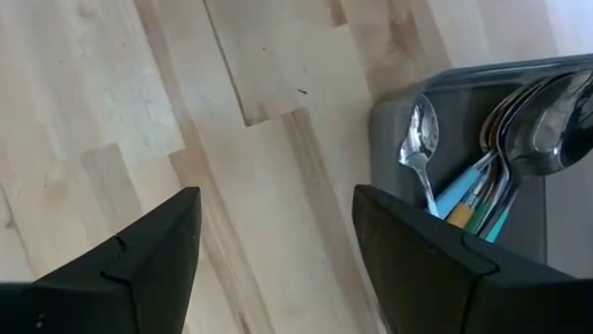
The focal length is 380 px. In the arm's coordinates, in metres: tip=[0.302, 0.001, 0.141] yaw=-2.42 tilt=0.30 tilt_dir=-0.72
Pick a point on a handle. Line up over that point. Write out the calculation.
Handle: at (462, 213)
Spot straight below the gripper: (273, 155)
Offset right in the picture: about 0.127 m
Offset up in the picture: about -0.037 m
Picture right, in the arm's axes = (cos(yaw), sin(yaw)) = (cos(-2.42), sin(-2.42)) = (-0.751, -0.661)
Picture up, in the arm's axes = (-sin(yaw), cos(yaw)) = (0.661, -0.751)
Move = offset right * picture right + offset up * picture up = 0.127 * (-0.751, -0.661) + (-0.037) * (0.661, -0.751) = (-0.120, -0.056) m
Goal = tip + move = (0.302, 0.001) + (-0.120, -0.056) = (0.182, -0.055) m
Distance to move = sqrt((-0.120)^2 + (-0.056)^2) = 0.132 m
Lined up before the move (within 0.02 m)? 0.132 >= 0.02, so no
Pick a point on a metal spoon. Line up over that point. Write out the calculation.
Metal spoon: at (562, 121)
Spot straight below the gripper: (273, 155)
Offset right in the picture: about 0.161 m
Offset up in the picture: about 0.024 m
Picture right, in the arm's axes = (cos(yaw), sin(yaw)) = (cos(-2.42), sin(-2.42)) = (-0.751, -0.661)
Picture up, in the arm's axes = (-sin(yaw), cos(yaw)) = (0.661, -0.751)
Move = offset right * picture right + offset up * picture up = 0.161 * (-0.751, -0.661) + 0.024 * (0.661, -0.751) = (-0.105, -0.124) m
Goal = tip + move = (0.302, 0.001) + (-0.105, -0.124) = (0.197, -0.123) m
Distance to move = sqrt((-0.105)^2 + (-0.124)^2) = 0.162 m
Lined up before the move (within 0.02 m)? 0.162 >= 0.02, so no
